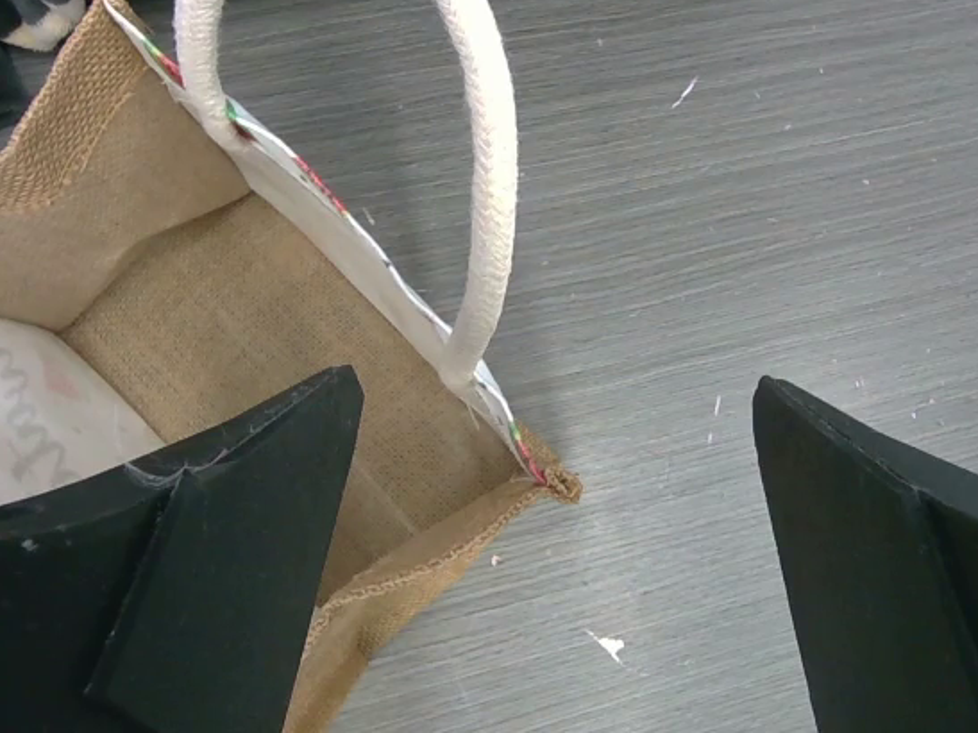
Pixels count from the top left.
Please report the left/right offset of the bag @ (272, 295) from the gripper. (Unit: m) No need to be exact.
0.14 metres left.
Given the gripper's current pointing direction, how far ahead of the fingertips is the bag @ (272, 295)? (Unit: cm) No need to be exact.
Approx. 14 centimetres.
